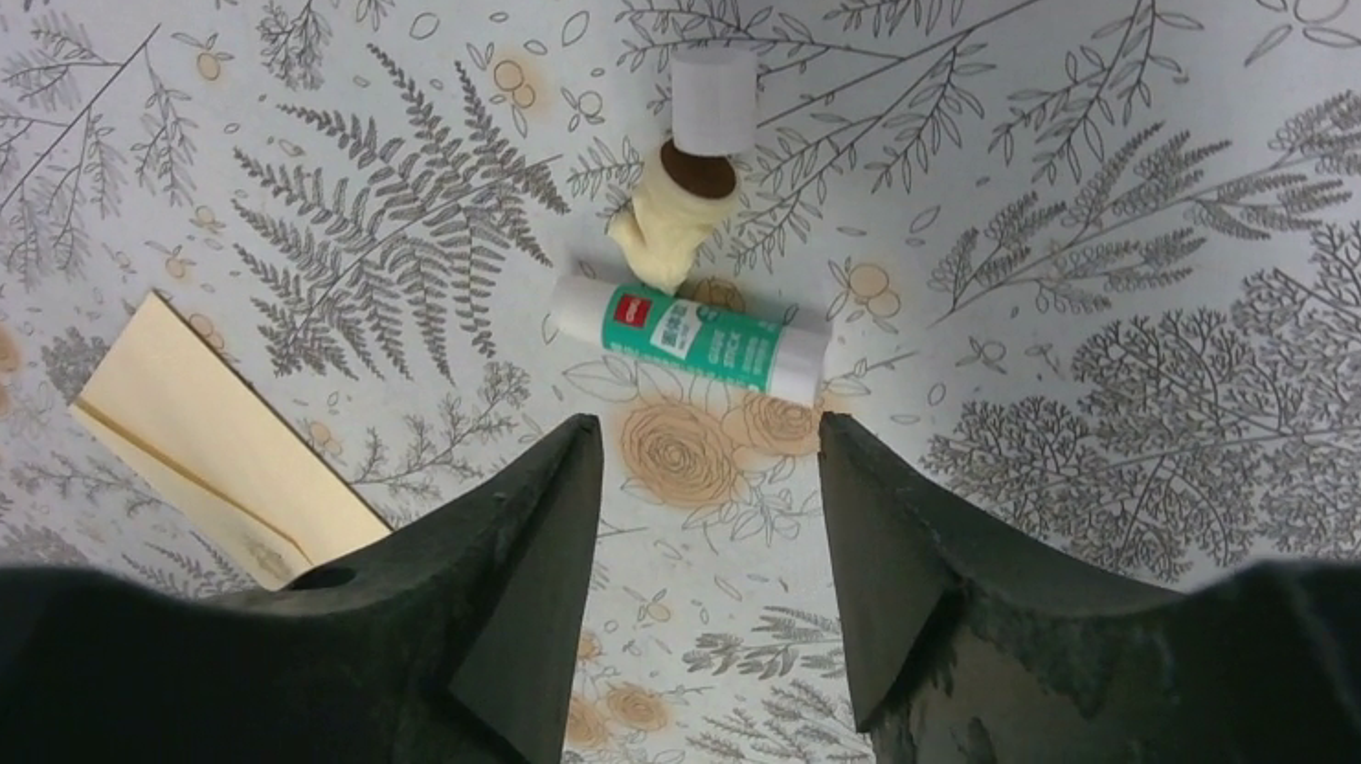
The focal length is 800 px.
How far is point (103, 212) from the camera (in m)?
0.290
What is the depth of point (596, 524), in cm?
14.1
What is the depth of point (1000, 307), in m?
0.198
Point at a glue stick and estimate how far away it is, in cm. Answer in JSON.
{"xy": [691, 337], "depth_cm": 21.0}
